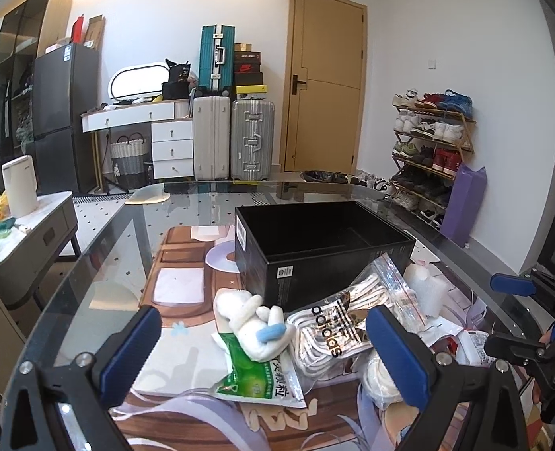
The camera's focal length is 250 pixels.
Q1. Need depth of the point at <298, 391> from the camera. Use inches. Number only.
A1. 6.5

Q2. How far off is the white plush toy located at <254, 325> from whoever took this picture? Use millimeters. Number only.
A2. 190

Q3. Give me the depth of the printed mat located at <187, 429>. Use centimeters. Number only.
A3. 12.3

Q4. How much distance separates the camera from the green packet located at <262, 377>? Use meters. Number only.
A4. 0.164

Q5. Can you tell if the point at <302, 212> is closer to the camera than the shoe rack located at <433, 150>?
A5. yep

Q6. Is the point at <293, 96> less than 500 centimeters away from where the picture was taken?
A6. yep

